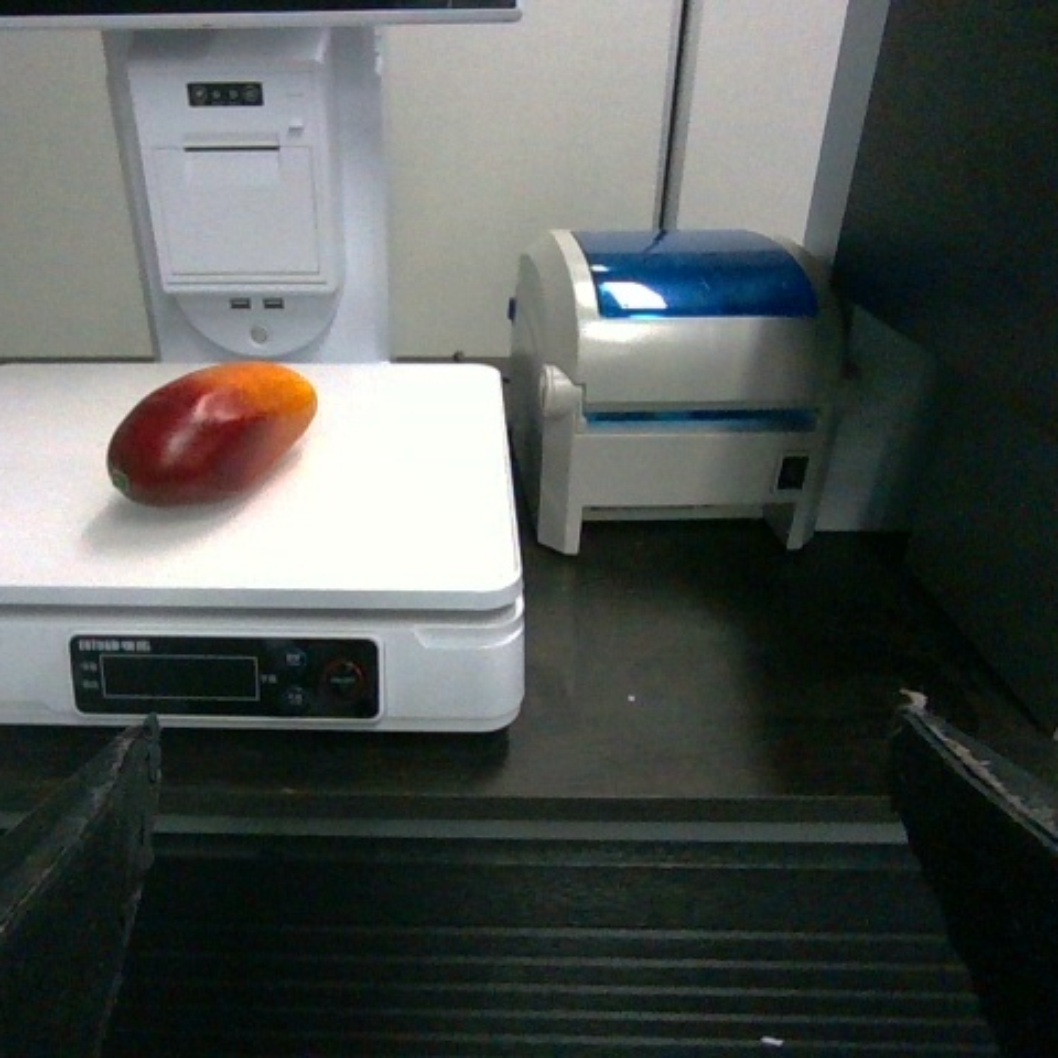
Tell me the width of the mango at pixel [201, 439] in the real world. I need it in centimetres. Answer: It measures about 6.0 centimetres.
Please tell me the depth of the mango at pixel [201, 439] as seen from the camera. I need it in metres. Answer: Looks like 0.398 metres.
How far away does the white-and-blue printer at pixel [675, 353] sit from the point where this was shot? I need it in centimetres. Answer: Its depth is about 49.5 centimetres.
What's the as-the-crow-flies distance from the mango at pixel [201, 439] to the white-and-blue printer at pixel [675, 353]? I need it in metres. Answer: Somewhere around 0.265 metres.
